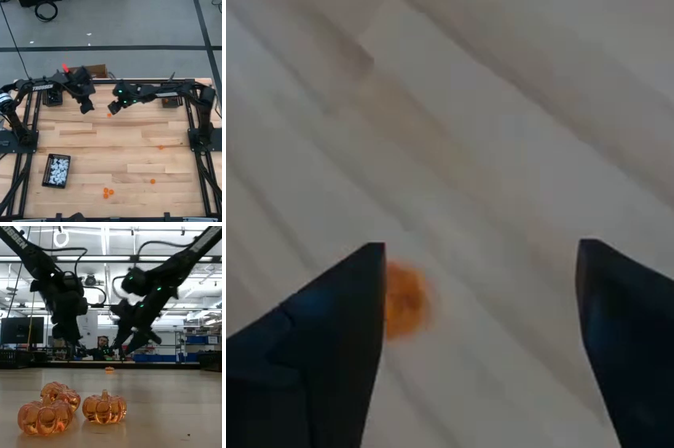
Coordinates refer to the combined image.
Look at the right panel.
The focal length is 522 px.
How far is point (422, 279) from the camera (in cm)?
17.1
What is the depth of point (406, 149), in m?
0.182
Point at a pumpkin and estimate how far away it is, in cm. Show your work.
Pixel: (403, 295)
Endpoints: (409, 265), (409, 335)
Span in pixels = 335 - 265 = 70 px
Real span: about 2.2 cm
Depth = focal length * real span / span in pixels = 522 * 2.2 / 70 = 16.4 cm
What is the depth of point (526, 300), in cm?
15.8
